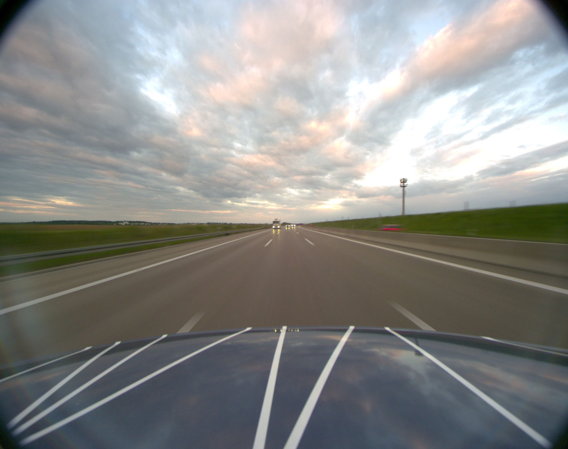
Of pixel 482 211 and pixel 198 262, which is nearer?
pixel 198 262

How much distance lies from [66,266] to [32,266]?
5.63 feet

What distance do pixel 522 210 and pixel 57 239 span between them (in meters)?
47.7

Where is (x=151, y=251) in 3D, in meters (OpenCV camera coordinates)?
(-9.09, 1.65, 13.55)

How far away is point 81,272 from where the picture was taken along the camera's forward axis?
7.76 metres

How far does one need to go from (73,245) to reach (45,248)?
4.27 ft

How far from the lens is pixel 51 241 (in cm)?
1050

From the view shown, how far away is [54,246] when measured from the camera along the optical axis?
10243 mm

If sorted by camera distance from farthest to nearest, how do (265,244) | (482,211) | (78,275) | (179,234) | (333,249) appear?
1. (482,211)
2. (179,234)
3. (265,244)
4. (333,249)
5. (78,275)

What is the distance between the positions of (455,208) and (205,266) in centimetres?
5055

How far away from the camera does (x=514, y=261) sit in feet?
19.5

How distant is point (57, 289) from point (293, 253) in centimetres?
887

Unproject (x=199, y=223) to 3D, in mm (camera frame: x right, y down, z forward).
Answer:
(-13082, -428, 30585)

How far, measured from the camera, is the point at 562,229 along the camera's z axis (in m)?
20.8

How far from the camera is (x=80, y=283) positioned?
20.4 feet

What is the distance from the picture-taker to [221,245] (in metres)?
17.0

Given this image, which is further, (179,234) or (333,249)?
(179,234)

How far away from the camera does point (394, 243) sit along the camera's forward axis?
492 inches

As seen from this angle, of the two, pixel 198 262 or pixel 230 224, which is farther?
pixel 230 224

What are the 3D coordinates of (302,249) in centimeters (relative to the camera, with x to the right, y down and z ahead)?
(111, 145, 1283)

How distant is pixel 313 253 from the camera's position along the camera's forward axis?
1081cm

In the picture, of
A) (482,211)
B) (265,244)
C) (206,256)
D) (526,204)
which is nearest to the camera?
(206,256)

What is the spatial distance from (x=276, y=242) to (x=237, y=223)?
33524 millimetres
